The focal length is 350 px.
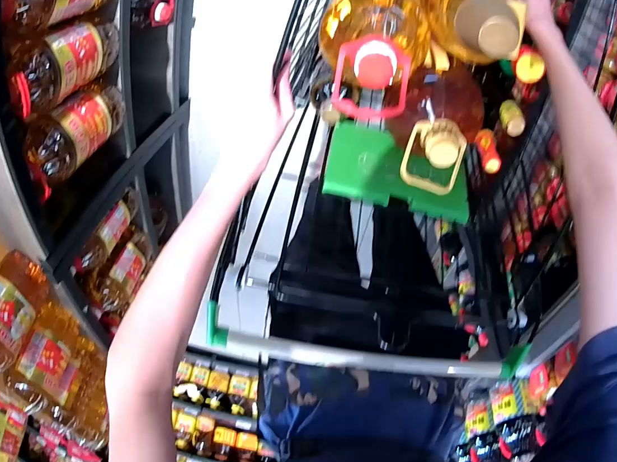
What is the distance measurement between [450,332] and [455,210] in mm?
277

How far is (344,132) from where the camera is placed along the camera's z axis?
0.59 meters

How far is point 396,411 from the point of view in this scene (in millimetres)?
427

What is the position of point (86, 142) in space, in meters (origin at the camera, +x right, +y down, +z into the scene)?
(-0.502, -0.186, 0.632)

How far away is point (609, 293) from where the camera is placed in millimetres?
188

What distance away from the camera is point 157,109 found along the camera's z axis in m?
1.03

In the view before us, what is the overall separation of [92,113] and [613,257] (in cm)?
89.2

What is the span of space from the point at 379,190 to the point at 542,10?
393 millimetres

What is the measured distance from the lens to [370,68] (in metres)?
0.34

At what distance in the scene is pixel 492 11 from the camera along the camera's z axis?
29.9 cm

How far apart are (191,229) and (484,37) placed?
14.31 inches

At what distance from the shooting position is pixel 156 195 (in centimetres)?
128.4

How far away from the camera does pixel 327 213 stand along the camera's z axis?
2.431ft

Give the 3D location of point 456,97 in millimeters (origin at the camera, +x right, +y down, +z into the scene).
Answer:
(218, -201, 455)

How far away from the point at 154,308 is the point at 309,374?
0.30 m

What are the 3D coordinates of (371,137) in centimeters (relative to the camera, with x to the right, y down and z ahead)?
(11.0, -16.5, 58.3)

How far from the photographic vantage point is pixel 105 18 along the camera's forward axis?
0.59 meters
